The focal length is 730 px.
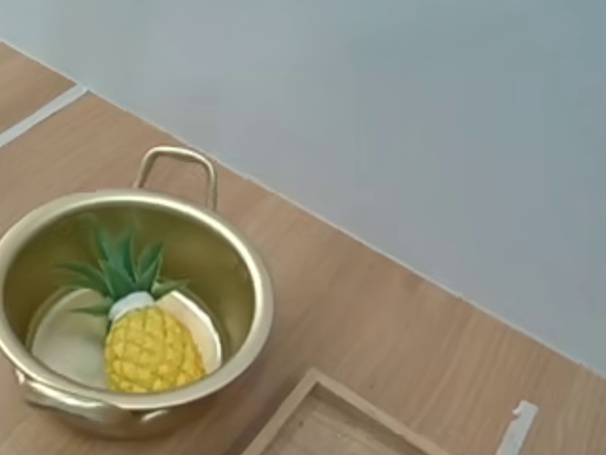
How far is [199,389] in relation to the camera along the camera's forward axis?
37.3 centimetres

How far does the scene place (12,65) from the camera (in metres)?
0.652

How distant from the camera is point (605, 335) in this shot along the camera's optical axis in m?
0.520

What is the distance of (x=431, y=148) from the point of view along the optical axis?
0.510 meters

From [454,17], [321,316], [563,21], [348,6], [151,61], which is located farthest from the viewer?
[151,61]

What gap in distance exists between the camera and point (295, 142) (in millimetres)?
565

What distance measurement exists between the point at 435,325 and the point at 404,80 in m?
0.175

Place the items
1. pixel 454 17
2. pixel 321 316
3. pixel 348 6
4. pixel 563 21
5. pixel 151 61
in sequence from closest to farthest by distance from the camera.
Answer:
pixel 563 21
pixel 454 17
pixel 348 6
pixel 321 316
pixel 151 61

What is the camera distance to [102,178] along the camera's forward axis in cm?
57.3

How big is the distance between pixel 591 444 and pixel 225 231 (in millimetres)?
279

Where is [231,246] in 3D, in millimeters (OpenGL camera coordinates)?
(-45, -12, -453)

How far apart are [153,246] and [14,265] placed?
3.62 inches

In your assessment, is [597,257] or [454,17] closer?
[454,17]

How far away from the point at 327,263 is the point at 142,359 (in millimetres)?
202

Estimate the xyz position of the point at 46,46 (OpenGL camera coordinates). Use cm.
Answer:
(-23.0, 16.2, -64.7)

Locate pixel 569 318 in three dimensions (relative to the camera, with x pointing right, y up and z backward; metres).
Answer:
(0.184, -0.064, -0.526)

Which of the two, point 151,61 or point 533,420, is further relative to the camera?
point 151,61

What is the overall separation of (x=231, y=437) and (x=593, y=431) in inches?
9.70

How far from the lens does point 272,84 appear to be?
0.545m

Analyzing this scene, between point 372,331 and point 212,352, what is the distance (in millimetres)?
121

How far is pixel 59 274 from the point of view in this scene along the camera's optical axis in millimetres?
460

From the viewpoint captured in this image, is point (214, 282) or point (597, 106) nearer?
point (597, 106)

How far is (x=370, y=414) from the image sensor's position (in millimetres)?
441
